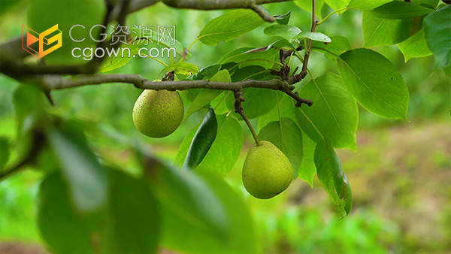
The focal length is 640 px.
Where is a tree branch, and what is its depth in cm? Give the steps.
Position in the image: (164, 83)
Edges: (31, 79), (311, 101)
Size in pixels = √((311 - 31)² + (101 - 79)²) = 281 px
Physical size ≈ 25.9 cm
Depth = focal length · physical size / size in pixels = 640 · 25.9 / 281 = 59.0 cm
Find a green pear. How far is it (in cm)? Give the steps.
Position in the image: (266, 170)
Edges: (265, 198), (267, 141)
Size in pixels = √((267 - 265)² + (198 - 141)²) = 57 px
Physical size ≈ 6.6 cm
Depth = focal length · physical size / size in pixels = 640 · 6.6 / 57 = 74.1 cm
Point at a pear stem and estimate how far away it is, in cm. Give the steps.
Position in the image: (243, 115)
Edges: (234, 90), (258, 145)
Size in pixels = √((258 - 234)² + (145 - 90)²) = 60 px
Physical size ≈ 6.8 cm
Depth = focal length · physical size / size in pixels = 640 · 6.8 / 60 = 72.5 cm
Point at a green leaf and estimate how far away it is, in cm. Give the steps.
Position in the image: (80, 168)
Edges: (62, 129), (98, 208)
Size in pixels = √((98 - 62)² + (208 - 129)²) = 87 px
Physical size ≈ 5.7 cm
Depth = focal length · physical size / size in pixels = 640 · 5.7 / 87 = 41.9 cm
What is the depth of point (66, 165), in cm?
41.1
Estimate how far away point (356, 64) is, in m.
0.82
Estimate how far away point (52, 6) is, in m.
0.48
